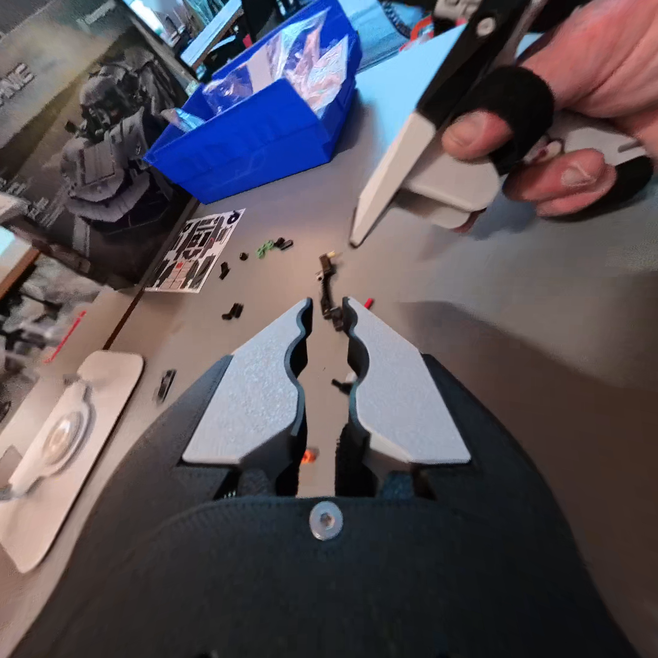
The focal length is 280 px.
**Question:** Is the spot at pixel (501,321) nearer to the camera than the spot at pixel (577,527), or the other way round?
**Answer:** The spot at pixel (577,527) is nearer the lens.

**Question:** Compute the norm of the vector from the spot at pixel (512,85) to the spot at pixel (142,422).
**Answer:** approx 39 centimeters

**Question:** Let me know the depth of the spot at pixel (102,426).
**Answer:** The depth is 32 centimeters.

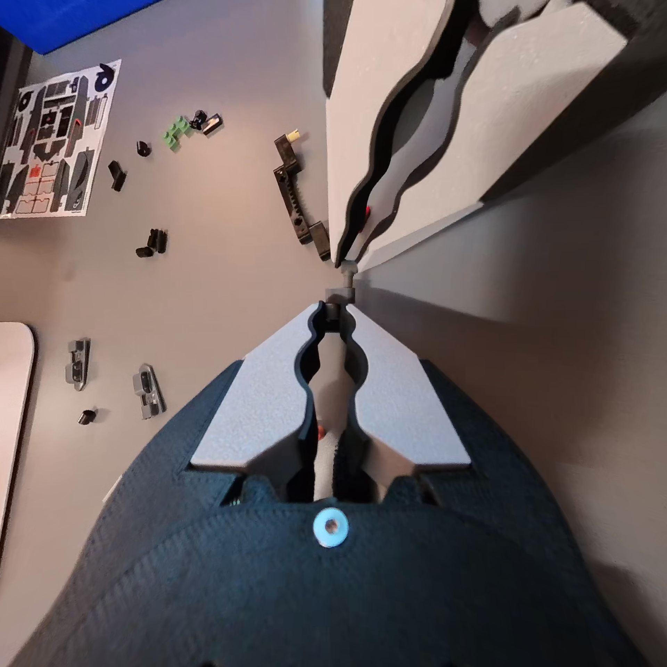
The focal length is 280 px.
**Question:** Is the spot at pixel (513,316) nearer to the camera than the spot at pixel (148,476), or the other way round?
**Answer:** The spot at pixel (148,476) is nearer the lens.

**Question:** Compute the norm of the vector from the spot at pixel (46,546) to the spot at pixel (428,35).
**Answer:** approx 36 centimeters

**Question:** Let me know the depth of the spot at pixel (46,546).
**Answer:** The depth is 21 centimeters.

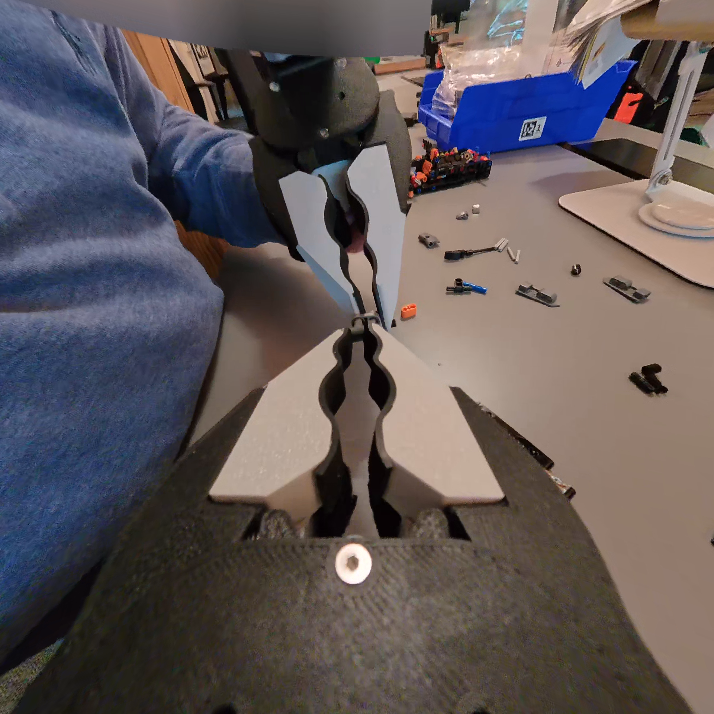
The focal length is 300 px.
**Question:** Is the spot at pixel (499,582) nearer to the camera than the spot at pixel (230,388), or the other way round?
**Answer:** The spot at pixel (499,582) is nearer the lens.

**Question:** Compute the norm of the vector from the spot at pixel (357,336) to the spot at pixel (499,582).
**Answer:** approx 11 centimeters

**Question:** Let me know the depth of the spot at pixel (537,558).
**Answer:** The depth is 5 centimeters.

